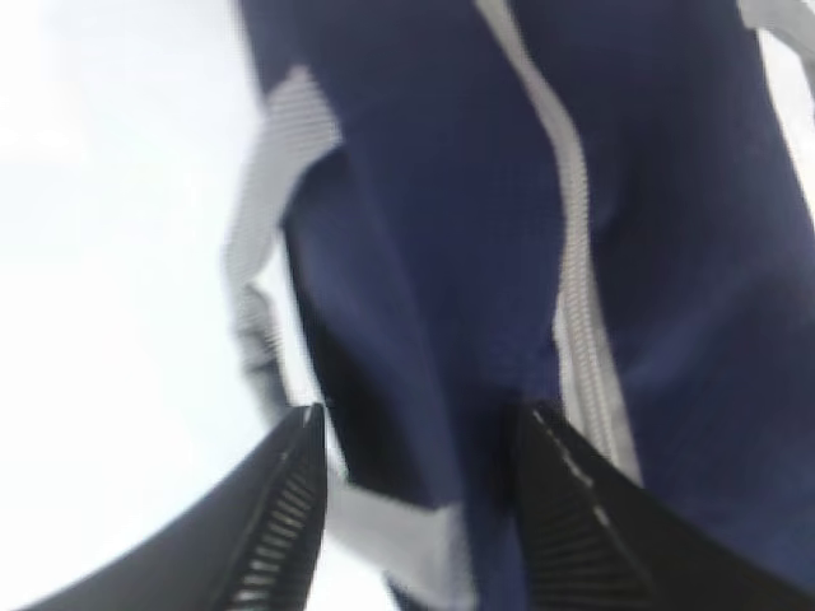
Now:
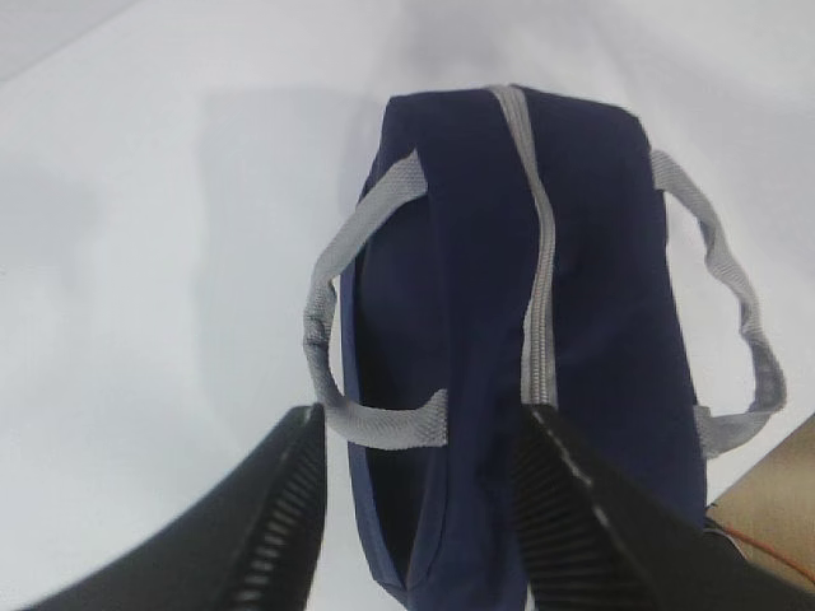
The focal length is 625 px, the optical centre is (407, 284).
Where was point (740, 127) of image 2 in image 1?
out of view
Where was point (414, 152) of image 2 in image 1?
[306, 66]
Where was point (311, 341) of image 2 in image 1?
[251, 367]
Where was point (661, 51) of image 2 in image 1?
out of view
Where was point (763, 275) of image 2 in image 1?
out of view
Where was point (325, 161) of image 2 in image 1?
[230, 66]
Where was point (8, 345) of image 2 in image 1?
out of view
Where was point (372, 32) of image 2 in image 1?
out of view
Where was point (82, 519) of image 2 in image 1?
[58, 580]
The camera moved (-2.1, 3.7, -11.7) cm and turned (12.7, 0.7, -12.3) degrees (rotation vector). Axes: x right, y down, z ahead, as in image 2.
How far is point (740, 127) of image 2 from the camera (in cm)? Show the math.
Same point in image 1: out of view, so can't triangulate
Depth ≈ 51.3 cm
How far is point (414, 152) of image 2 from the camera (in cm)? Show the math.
Same point in image 1: (306, 66)
Lens distortion: small
Without the rotation = (306, 66) rotated by (-12.7, -0.7, 12.3) degrees = (336, 195)
Shift in x = 336 - 414 = -78 px
Pixels from centre = 336 - 407 = -71 px
Depth = (focal length · move right - pixels from centre · move ahead) / shift = (625 · (-2.1) - (-71) · (-11.7)) / (-78) = (-1312.5 - 830.7) / (-78) = -2143.2 / (-78) = 27.5 cm
